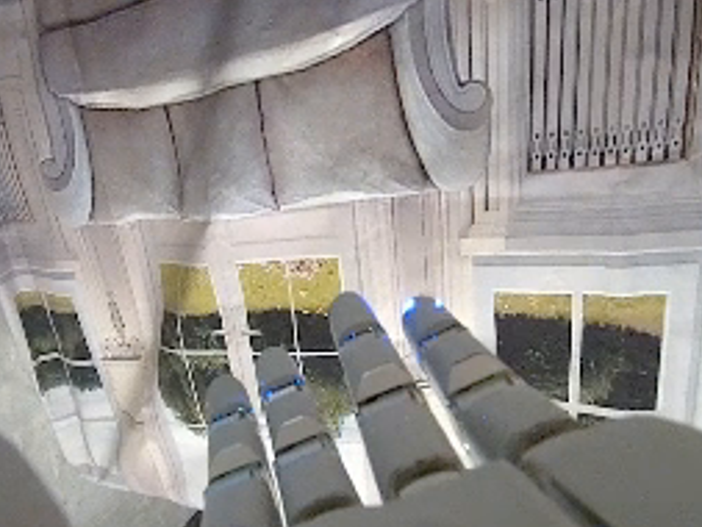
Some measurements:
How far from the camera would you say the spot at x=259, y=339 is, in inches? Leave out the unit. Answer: 35.2
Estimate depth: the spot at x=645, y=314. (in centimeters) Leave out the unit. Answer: 71.7
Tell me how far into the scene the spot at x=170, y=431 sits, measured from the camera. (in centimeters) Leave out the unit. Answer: 101.8
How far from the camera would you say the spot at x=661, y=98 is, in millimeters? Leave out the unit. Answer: 664
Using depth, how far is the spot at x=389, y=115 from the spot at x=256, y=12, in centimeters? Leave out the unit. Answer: 19.4
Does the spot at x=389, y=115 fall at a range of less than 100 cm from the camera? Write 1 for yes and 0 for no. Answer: 1
